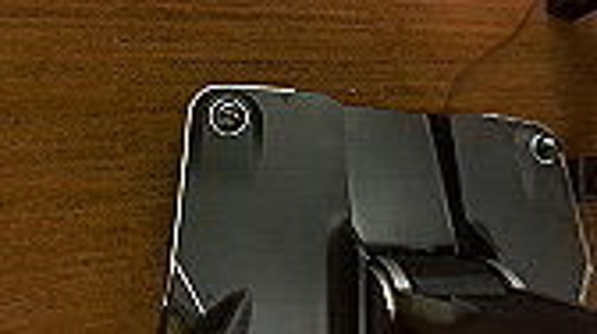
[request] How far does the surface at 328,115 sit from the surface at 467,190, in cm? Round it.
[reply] ~26 centimeters
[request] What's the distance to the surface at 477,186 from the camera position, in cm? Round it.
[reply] ~53 centimeters
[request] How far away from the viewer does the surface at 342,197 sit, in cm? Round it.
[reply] ~46 centimeters
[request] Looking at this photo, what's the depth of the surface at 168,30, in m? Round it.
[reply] ~0.64 meters
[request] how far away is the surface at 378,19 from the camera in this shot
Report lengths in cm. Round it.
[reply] ~86 centimeters
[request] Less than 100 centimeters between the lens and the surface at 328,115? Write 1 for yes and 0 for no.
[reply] 1
